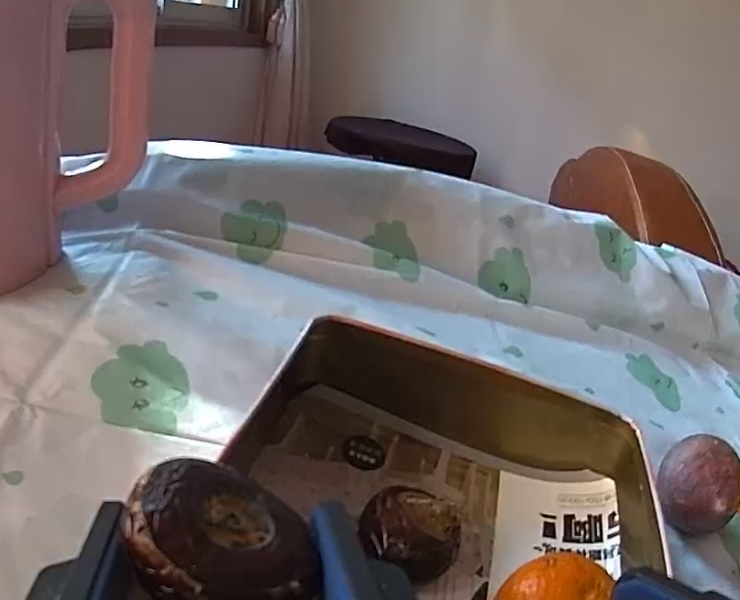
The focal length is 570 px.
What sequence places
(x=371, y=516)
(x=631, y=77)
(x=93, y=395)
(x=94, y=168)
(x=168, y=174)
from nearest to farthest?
1. (x=371, y=516)
2. (x=93, y=395)
3. (x=94, y=168)
4. (x=168, y=174)
5. (x=631, y=77)

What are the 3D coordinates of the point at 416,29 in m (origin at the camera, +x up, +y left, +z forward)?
(1.207, -0.272, 2.320)

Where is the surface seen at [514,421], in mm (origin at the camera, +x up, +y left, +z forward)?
(-50, -64, 234)

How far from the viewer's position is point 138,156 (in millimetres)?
317

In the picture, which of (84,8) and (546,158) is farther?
(546,158)

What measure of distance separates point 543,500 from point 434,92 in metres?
2.42

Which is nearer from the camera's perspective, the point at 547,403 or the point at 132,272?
the point at 547,403

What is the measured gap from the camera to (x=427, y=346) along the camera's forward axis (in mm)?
229

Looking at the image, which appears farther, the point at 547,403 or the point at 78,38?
the point at 78,38

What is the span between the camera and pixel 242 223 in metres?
0.37

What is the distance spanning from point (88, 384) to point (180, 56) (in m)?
1.70

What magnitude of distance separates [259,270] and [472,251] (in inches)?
6.48

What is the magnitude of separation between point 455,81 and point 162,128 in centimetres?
134.6

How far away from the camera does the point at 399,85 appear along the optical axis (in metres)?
2.43

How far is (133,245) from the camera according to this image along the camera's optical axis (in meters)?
0.34

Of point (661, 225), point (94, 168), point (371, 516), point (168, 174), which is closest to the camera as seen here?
point (371, 516)

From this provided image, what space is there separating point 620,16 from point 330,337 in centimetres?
256.0

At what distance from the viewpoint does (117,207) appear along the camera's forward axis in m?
0.36

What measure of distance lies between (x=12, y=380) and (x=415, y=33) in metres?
2.48

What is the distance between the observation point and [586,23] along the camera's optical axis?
2152 mm

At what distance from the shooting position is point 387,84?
7.979ft

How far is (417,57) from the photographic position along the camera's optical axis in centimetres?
236.7

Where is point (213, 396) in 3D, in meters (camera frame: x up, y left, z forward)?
(-0.042, 0.068, 0.236)
